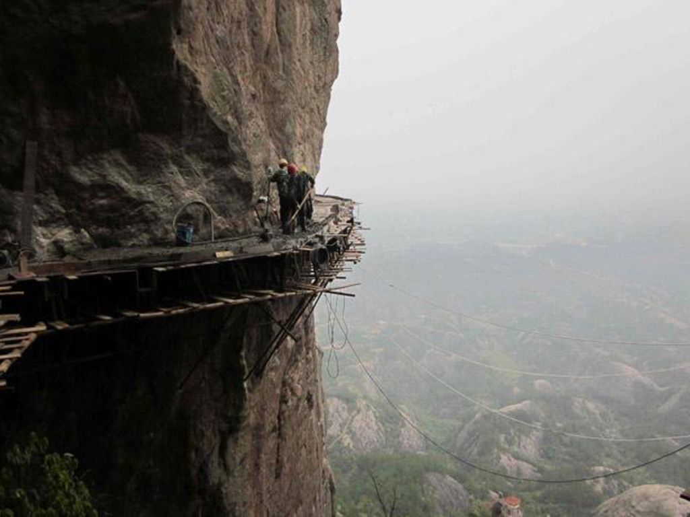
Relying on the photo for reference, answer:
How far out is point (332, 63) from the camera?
66.2ft

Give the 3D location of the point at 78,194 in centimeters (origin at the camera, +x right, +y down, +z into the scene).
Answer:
(-416, -100, 807)

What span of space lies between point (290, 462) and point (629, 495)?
97.8 feet

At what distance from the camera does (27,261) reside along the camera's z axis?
293 inches

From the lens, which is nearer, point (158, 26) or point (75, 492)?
point (75, 492)

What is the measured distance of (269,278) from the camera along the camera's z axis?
33.6 ft

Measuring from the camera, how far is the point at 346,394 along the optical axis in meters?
74.0

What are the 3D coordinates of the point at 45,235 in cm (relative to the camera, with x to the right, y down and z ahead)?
(-447, -34, 771)

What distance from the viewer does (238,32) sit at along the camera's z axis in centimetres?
1062

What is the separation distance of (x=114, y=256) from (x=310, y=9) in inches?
470

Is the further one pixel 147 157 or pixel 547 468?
pixel 547 468

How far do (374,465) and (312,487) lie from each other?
116ft

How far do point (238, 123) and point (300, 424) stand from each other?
307 inches

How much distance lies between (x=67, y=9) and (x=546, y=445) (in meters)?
63.0

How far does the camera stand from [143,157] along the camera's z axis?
865 centimetres

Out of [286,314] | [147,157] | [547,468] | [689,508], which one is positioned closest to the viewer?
[147,157]

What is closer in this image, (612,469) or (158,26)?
(158,26)

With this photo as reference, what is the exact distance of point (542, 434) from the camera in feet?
201

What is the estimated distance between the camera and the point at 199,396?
363 inches

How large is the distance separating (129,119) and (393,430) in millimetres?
62820

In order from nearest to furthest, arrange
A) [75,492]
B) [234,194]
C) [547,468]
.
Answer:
[75,492] → [234,194] → [547,468]

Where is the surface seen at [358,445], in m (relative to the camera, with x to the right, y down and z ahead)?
(1.55, 21.08, 58.12)

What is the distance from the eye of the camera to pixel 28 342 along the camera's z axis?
5.75m
